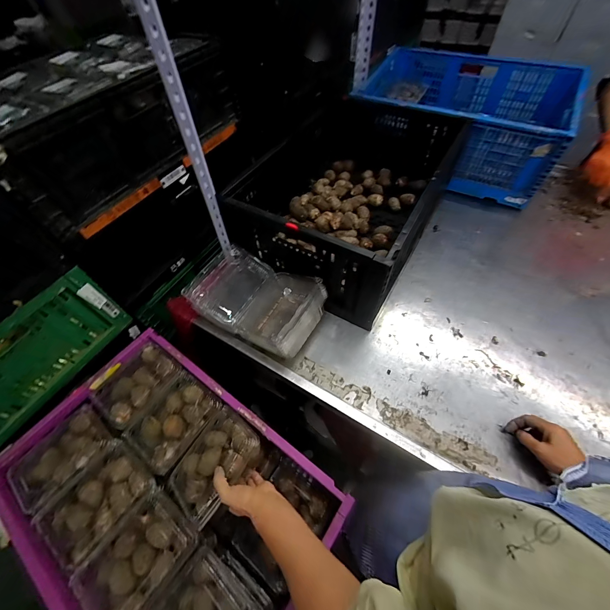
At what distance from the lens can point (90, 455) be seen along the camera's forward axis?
1.804 ft

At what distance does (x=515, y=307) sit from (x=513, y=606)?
662mm

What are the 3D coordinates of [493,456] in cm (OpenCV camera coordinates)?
(33.2, 26.6, 50.4)

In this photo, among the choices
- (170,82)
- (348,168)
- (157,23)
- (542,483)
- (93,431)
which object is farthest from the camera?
(348,168)

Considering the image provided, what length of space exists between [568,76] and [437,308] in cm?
83.6

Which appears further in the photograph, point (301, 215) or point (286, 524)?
point (301, 215)

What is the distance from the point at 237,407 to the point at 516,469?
0.513 m

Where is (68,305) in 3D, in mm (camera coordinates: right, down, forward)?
(-511, 1, 620)

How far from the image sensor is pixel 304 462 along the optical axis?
0.522m

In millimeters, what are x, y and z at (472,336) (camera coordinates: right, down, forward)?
(374, 71, 639)

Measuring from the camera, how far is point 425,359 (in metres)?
0.613

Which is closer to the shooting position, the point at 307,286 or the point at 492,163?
the point at 307,286

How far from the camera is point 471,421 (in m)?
0.541

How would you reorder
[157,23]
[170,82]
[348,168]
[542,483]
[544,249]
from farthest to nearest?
[348,168]
[544,249]
[542,483]
[170,82]
[157,23]

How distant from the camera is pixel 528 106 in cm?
92.8

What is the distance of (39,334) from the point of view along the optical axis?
1.959 ft

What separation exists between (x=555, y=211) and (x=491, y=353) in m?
0.544

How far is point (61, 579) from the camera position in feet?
1.505

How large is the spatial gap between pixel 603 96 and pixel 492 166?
39.4 centimetres

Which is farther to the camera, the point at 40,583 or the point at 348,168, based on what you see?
the point at 348,168

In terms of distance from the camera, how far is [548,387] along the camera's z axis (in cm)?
56.2

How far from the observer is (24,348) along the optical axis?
1.932 ft

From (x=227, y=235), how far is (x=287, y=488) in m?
0.557
